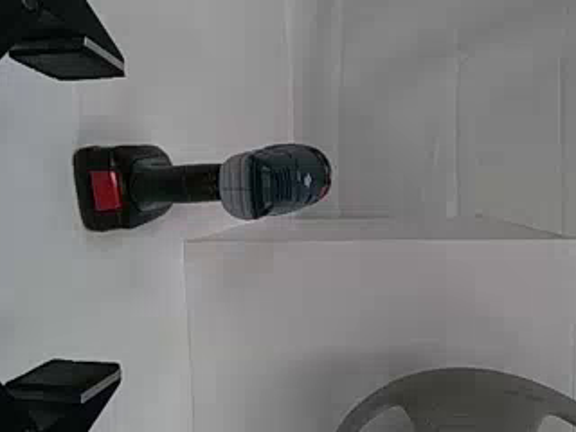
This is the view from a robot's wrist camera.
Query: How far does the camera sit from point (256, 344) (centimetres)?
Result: about 42.7 centimetres
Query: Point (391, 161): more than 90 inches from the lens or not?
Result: no
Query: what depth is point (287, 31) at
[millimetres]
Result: about 960 millimetres
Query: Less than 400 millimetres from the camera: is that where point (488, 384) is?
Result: yes
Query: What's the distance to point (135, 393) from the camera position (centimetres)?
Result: about 35.5 centimetres
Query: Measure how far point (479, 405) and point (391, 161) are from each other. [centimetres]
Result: about 71.6 centimetres
